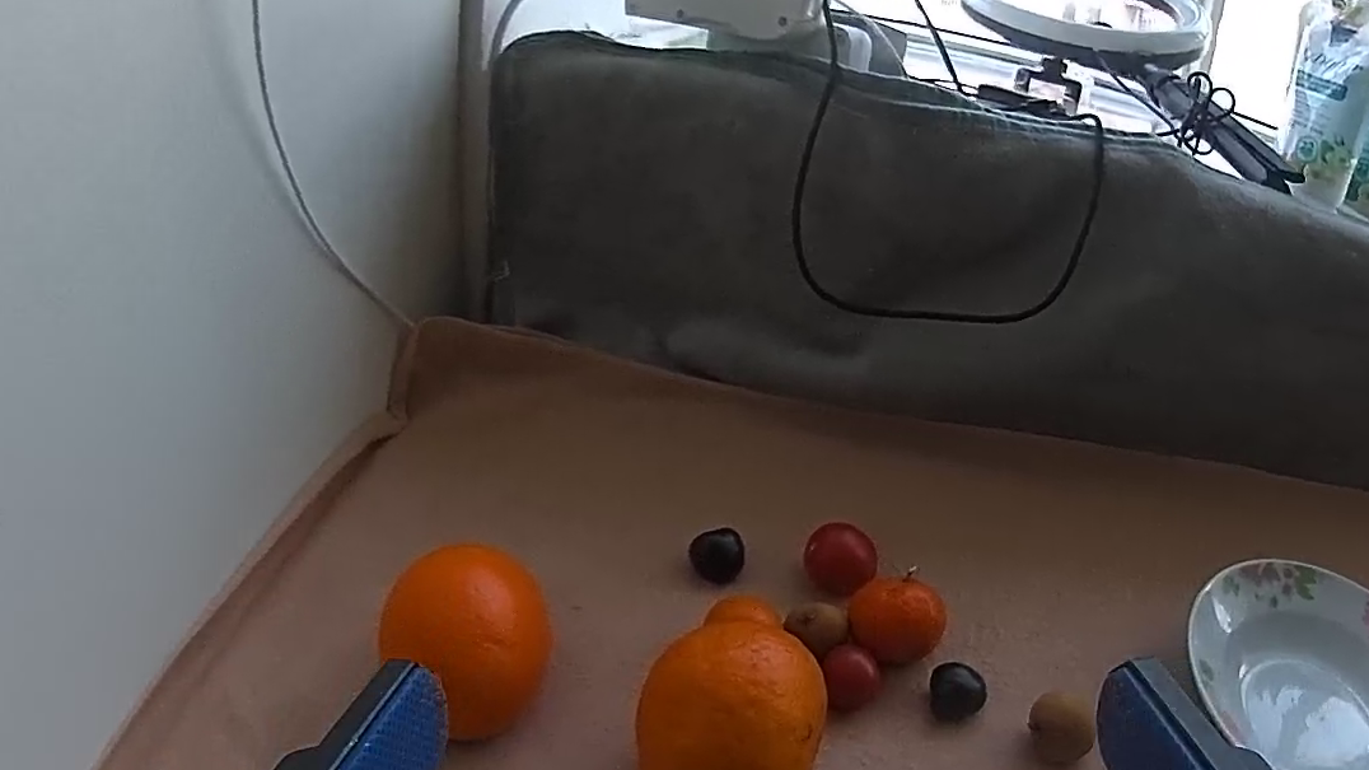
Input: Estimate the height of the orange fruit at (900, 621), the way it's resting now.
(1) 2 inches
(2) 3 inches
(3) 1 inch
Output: (3) 1 inch
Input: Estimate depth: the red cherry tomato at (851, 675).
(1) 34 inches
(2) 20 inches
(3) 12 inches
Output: (3) 12 inches
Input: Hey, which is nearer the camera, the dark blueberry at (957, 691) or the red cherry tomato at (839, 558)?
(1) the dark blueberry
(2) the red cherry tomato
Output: (1) the dark blueberry
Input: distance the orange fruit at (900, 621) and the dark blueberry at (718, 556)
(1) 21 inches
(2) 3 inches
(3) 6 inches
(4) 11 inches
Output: (2) 3 inches
